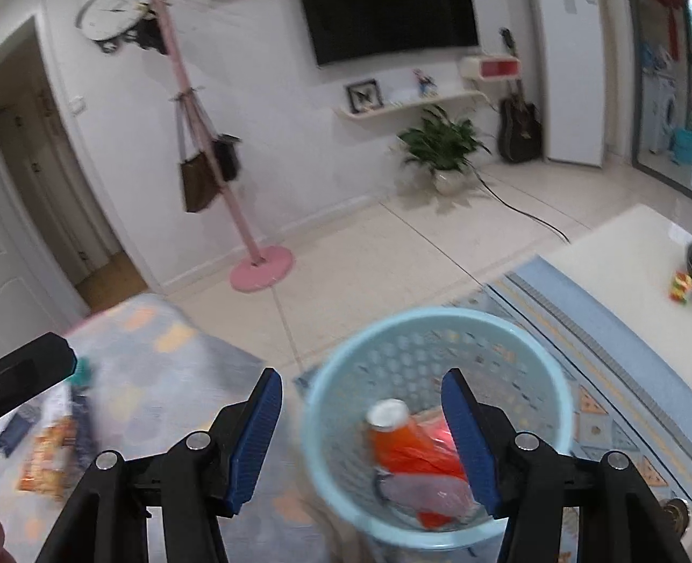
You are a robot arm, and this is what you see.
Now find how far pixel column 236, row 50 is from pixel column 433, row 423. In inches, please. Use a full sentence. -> Measured in 3D, the distance from pixel column 433, row 423 to pixel column 236, row 50 is 68.5 inches.
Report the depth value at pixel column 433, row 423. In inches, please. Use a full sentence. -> The range from the camera to pixel column 433, row 423 is 17.0 inches.
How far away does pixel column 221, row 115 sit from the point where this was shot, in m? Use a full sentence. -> Along the camera's viewing axis, pixel column 221, row 115 is 1.455 metres out.
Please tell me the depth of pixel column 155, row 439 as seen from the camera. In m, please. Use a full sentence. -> The range from the camera to pixel column 155, row 439 is 0.230 metres.
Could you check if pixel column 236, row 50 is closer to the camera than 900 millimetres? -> No.
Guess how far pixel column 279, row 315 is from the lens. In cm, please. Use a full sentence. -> The camera is separated from pixel column 279, row 315 by 144.0 centimetres.
